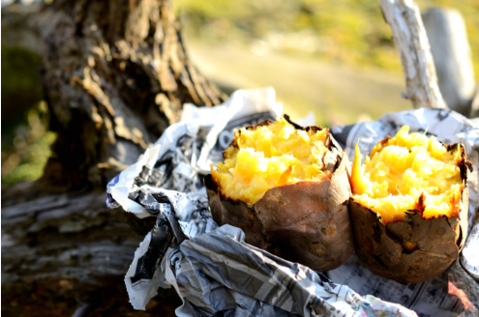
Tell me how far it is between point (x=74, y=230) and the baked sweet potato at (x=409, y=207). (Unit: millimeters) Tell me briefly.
247 mm or so.
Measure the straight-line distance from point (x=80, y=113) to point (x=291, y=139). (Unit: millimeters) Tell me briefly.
Around 195 mm, point to point.
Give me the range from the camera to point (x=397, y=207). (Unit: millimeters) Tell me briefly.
Somewhere near 296 mm.
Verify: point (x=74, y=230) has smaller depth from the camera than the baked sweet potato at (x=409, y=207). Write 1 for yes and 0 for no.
0
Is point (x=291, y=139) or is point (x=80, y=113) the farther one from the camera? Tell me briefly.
Point (x=80, y=113), by depth.
